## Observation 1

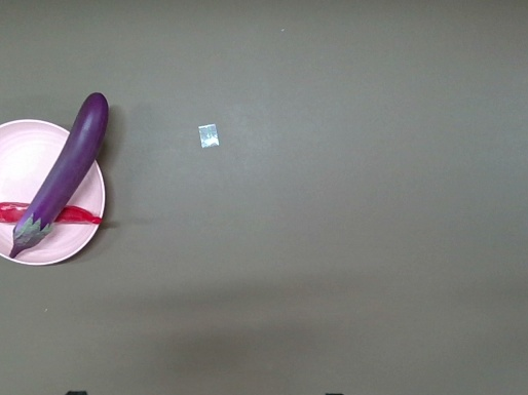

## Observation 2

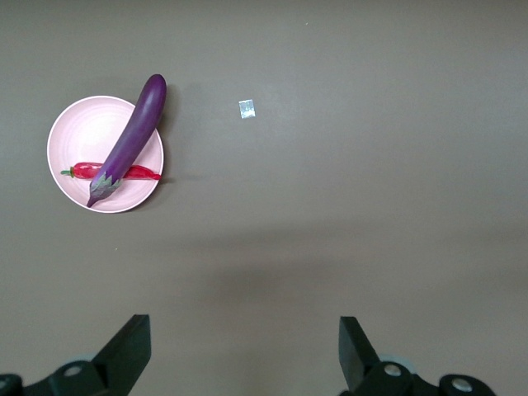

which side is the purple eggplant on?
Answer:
left
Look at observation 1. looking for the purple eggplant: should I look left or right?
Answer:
left
